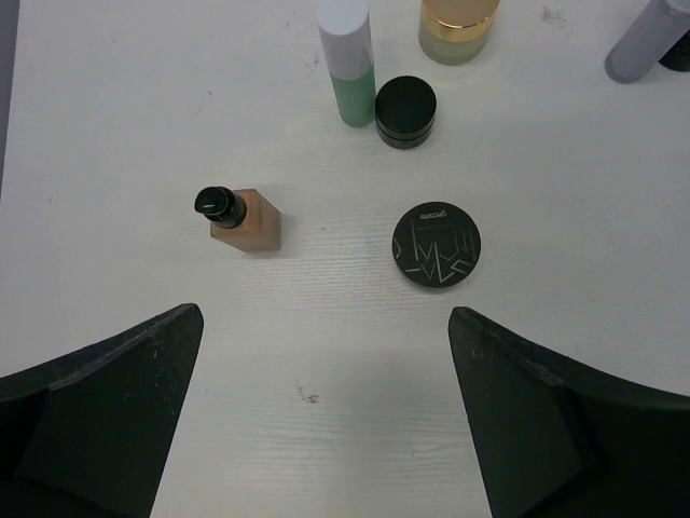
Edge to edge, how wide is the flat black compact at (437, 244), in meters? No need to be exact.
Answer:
0.06 m.
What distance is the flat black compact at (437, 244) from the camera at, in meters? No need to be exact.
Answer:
0.29 m.
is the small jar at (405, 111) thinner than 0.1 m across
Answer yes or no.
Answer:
Yes.
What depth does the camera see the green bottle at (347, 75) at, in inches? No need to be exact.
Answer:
11 in.
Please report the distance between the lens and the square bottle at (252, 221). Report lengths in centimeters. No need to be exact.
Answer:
27 cm.
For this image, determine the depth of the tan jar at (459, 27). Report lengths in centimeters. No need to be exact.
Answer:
29 cm.
